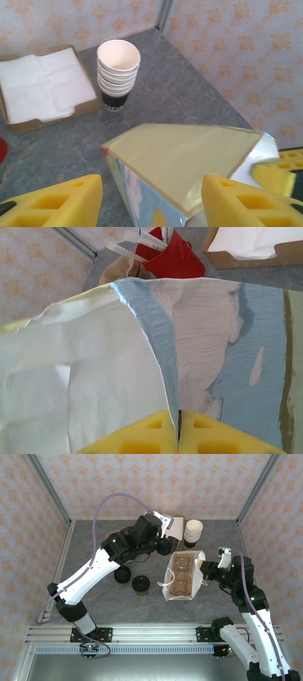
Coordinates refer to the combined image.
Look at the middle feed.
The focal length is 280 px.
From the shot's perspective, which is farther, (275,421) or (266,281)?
(266,281)

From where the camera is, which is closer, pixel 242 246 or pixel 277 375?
pixel 277 375

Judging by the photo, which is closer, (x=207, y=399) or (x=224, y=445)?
(x=224, y=445)

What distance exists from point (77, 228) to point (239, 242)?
64.3 cm

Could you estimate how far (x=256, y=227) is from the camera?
458 millimetres

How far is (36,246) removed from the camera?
0.885 m

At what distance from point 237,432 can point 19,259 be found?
3.020ft

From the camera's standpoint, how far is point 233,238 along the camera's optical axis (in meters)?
0.484

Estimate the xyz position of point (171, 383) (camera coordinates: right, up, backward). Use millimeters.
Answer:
(6, -12, -80)

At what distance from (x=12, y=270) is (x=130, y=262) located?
0.443 m

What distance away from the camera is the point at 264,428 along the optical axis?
140mm

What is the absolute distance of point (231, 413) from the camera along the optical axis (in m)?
0.124

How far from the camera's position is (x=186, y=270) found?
0.524 m

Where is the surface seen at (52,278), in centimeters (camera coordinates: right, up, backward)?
(-32.2, 20.5, -92.3)

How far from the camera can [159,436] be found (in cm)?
7.5

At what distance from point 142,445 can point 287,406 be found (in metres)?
0.116

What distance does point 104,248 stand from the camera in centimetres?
93.2
